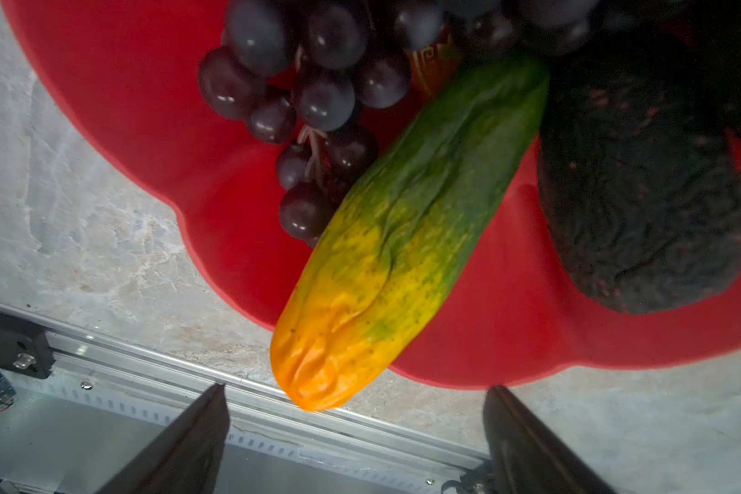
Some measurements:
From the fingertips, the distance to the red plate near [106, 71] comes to 114 mm.
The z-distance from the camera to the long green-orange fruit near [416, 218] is 85 mm.
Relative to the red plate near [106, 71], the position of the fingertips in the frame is lower.
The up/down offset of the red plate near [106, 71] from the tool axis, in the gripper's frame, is 85 mm up.
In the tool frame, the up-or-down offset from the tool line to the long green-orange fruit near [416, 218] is 51 mm up.
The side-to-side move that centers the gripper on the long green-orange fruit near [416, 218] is 17 mm to the right.
